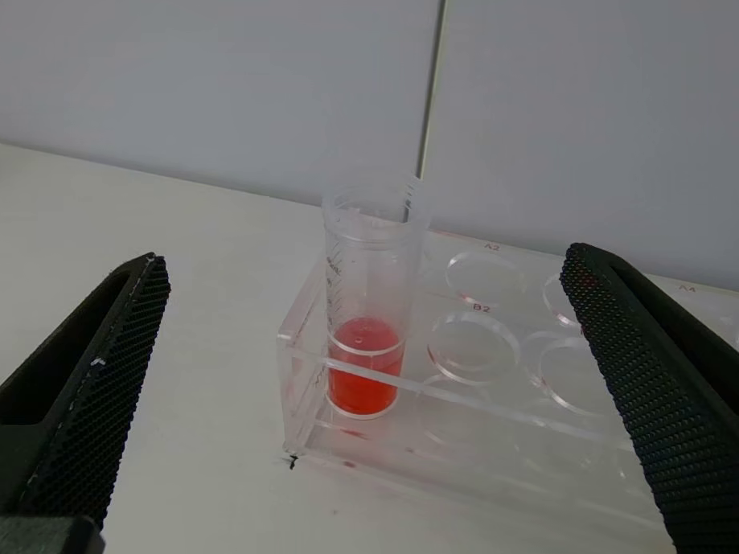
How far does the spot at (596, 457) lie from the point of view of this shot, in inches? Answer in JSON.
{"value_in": 8.2}
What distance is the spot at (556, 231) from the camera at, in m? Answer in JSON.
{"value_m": 0.328}
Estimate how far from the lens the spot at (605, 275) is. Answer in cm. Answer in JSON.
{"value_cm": 11.3}
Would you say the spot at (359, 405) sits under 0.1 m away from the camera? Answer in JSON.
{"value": false}
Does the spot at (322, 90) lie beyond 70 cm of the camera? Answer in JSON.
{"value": false}
